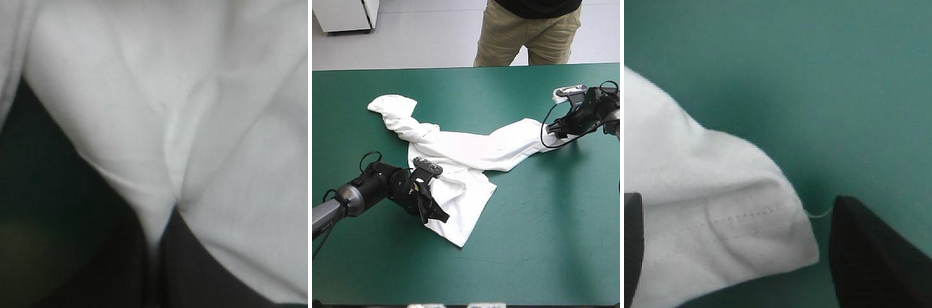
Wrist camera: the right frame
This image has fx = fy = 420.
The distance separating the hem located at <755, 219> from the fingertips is 1.7 cm.
